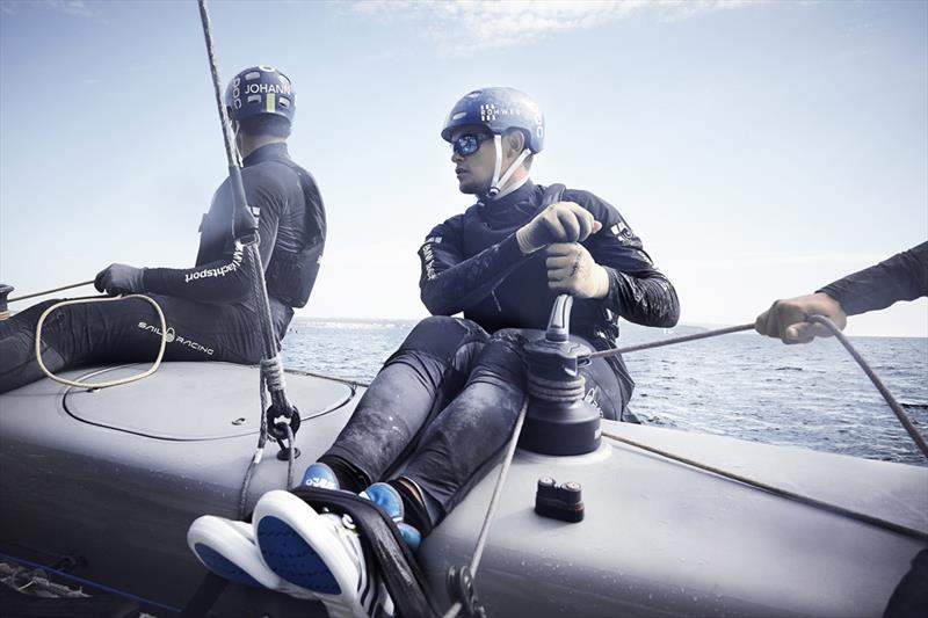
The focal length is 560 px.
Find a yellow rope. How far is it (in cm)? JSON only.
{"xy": [101, 383], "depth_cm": 165.4}
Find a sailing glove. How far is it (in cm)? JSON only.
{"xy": [557, 226], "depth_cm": 125.8}
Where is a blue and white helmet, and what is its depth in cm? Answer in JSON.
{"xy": [499, 115], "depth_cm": 167.0}
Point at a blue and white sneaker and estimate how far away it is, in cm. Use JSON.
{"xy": [319, 555], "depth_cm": 80.5}
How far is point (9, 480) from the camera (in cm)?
137.2
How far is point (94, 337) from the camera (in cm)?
177.4
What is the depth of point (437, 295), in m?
1.500
